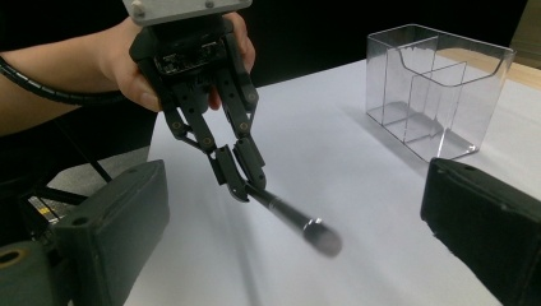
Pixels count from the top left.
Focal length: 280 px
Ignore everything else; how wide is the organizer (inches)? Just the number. 5.1
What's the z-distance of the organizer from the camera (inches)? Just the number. 10.8
